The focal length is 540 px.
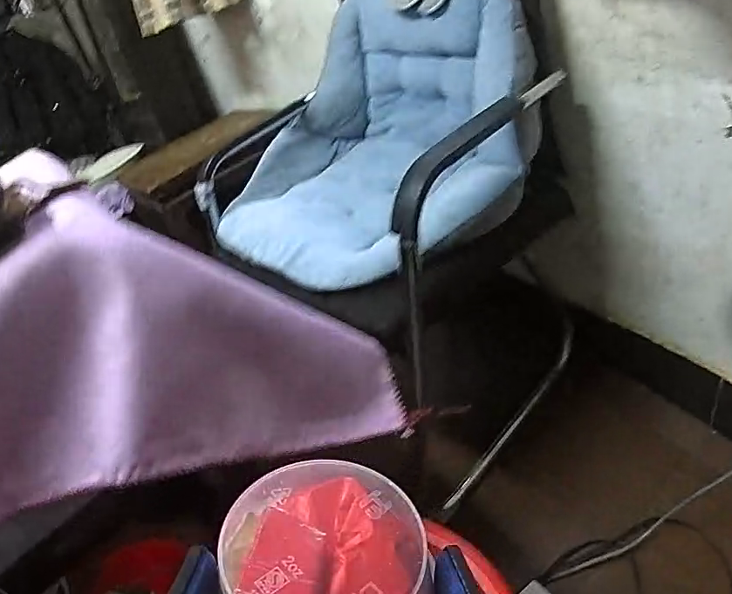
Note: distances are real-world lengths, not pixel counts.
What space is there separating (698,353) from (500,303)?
19.84 inches

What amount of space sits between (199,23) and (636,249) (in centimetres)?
158.4

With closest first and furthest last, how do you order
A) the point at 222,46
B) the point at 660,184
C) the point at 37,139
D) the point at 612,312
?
1. the point at 660,184
2. the point at 612,312
3. the point at 222,46
4. the point at 37,139

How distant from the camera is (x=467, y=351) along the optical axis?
1.21m

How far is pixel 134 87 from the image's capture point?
1823 mm

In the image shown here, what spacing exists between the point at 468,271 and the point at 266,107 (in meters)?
1.21

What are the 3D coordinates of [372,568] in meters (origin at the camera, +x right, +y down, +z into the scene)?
(0.002, 0.052, 0.095)

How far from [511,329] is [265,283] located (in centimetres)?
65.0

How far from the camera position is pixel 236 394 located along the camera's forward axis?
237 mm

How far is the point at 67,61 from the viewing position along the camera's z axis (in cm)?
220.8

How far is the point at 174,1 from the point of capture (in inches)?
49.77

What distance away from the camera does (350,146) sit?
1056mm

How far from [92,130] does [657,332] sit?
2.59m

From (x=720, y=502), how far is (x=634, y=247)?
47.8 cm

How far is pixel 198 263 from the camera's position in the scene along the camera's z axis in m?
0.23

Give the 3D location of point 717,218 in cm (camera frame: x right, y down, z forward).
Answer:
(54.3, -15.5, 70.8)

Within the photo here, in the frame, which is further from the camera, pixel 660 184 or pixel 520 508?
pixel 520 508

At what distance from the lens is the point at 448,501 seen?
0.90m

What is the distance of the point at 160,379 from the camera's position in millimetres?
211

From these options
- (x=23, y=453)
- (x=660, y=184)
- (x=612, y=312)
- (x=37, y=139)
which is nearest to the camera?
(x=23, y=453)

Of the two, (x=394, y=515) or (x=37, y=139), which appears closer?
(x=394, y=515)

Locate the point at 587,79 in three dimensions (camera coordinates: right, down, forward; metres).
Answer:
(0.355, -0.370, 0.774)

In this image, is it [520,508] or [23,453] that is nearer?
[23,453]
